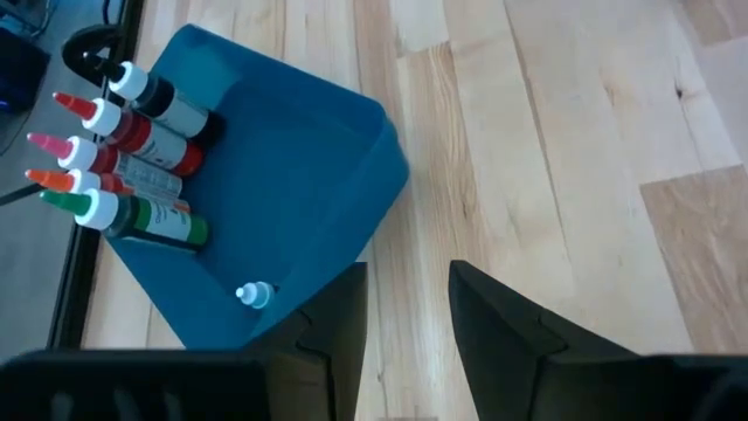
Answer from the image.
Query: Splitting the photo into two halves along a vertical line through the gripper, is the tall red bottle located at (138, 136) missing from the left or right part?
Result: Right
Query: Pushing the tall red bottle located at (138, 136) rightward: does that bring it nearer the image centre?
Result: Yes
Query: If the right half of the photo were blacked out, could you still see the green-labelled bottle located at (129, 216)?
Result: Yes
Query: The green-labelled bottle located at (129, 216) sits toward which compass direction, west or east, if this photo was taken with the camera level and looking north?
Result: West
